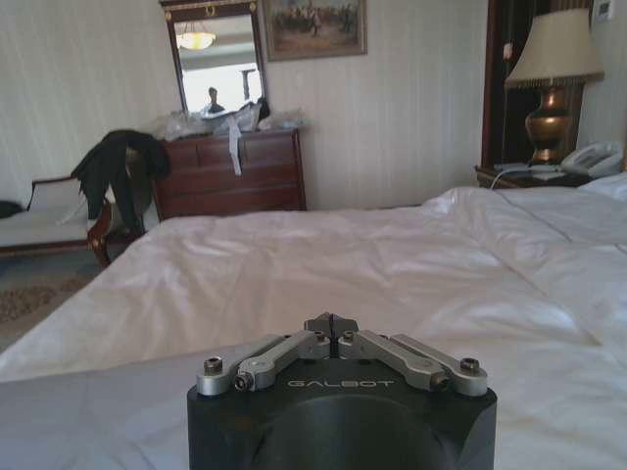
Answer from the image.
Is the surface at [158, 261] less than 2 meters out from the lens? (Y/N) Y
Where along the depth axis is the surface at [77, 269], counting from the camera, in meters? It's roughly 2.958 meters from the lens.
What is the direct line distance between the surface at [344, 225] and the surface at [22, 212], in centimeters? Best guess: 328.4 centimeters.
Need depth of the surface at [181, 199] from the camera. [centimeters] Close to 298.5 centimeters.
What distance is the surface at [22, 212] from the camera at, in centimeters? 329.5 centimeters from the camera.
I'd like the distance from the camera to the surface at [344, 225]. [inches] The surface at [344, 225] sits about 51.6 inches away.
